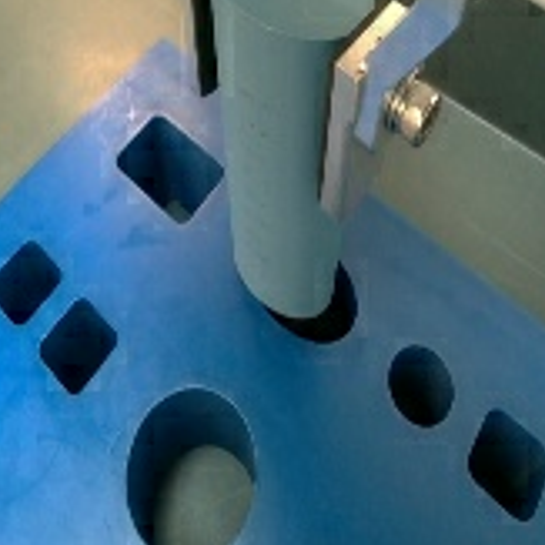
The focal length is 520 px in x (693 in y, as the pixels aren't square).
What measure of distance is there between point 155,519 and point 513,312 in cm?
15.3

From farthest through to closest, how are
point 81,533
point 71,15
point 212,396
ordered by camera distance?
1. point 71,15
2. point 212,396
3. point 81,533

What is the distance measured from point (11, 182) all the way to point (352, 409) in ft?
0.701

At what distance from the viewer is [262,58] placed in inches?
4.45

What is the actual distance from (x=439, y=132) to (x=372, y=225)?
0.112m

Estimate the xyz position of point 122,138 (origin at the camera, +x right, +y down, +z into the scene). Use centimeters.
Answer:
(-6.8, -4.5, 23.0)

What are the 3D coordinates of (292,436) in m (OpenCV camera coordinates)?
(0.007, 0.041, 0.180)

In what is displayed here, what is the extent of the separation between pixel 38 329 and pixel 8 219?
4.4 cm

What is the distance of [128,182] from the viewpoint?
22.1 centimetres

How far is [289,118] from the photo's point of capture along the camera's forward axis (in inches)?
4.81

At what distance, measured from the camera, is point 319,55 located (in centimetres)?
11.0

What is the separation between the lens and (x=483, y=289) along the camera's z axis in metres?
0.202

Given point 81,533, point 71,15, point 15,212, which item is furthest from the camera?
point 71,15

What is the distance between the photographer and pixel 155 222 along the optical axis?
0.213m

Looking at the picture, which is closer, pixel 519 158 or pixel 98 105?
pixel 98 105

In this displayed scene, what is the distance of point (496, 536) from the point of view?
16.9 cm

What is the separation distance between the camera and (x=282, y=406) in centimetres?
18.4

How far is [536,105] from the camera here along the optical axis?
0.281 meters

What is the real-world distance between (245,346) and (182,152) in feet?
0.282

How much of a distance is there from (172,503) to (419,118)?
16.4 centimetres

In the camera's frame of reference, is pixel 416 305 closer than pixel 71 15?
Yes

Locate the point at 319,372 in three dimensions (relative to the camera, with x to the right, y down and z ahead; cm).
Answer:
(1.6, 2.7, 18.9)

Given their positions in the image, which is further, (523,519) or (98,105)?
(98,105)
